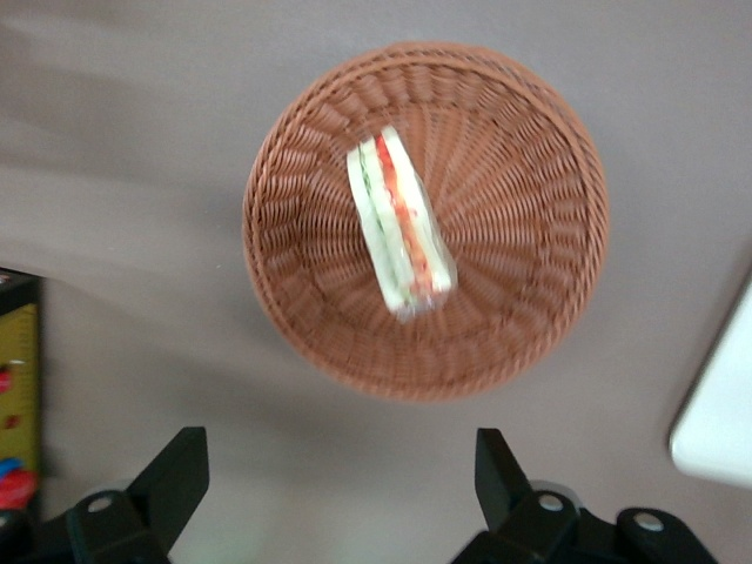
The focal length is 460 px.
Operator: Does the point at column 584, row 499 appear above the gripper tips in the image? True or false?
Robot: False
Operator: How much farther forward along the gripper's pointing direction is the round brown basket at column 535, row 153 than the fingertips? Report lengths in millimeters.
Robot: 236
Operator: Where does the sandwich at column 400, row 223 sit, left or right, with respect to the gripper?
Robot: right
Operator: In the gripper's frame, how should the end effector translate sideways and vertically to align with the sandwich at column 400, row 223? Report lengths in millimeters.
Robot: right: 28, up: 70
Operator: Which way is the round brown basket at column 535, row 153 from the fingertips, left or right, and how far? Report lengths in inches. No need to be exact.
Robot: right: 6
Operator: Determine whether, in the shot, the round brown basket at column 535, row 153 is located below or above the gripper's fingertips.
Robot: Above
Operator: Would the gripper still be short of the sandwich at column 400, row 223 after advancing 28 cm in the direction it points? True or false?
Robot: False
